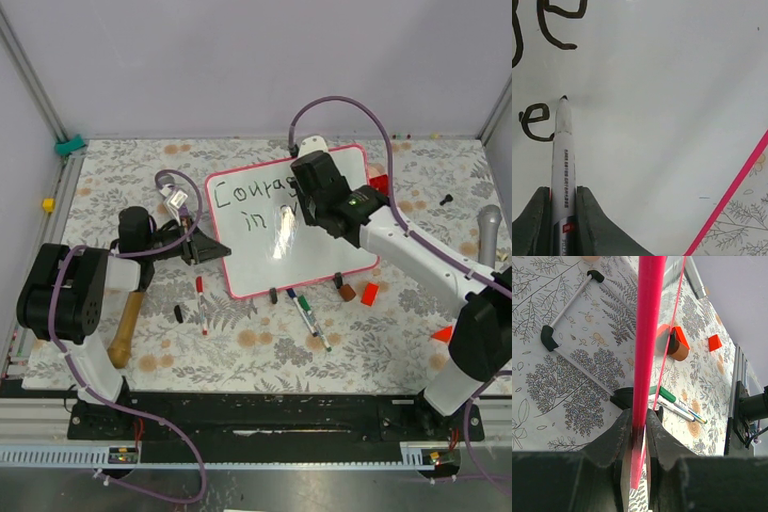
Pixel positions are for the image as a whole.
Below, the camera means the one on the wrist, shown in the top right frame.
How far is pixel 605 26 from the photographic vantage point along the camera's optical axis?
0.163 metres

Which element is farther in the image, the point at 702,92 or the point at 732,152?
the point at 732,152

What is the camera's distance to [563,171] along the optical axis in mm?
138

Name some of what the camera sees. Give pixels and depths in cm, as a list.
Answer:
- black marker [564, 156]: 14.4 cm

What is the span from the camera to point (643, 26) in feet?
0.552

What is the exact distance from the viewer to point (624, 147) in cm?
21.6

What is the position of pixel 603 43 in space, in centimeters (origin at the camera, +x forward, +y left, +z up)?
(16.7, 1.8, 3.9)

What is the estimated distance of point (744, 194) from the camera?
0.404 metres

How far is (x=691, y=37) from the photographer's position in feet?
0.589

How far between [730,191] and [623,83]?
135 millimetres

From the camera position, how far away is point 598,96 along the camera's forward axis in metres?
0.186

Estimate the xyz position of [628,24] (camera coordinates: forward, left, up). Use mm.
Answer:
(165, 6, 47)

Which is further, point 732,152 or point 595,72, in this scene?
point 732,152

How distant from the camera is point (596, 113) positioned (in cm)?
19.3

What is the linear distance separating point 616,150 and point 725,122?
6.7 cm

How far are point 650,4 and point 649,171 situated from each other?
11.1 centimetres

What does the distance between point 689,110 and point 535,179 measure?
0.333 feet

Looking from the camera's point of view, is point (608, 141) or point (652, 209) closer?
point (608, 141)
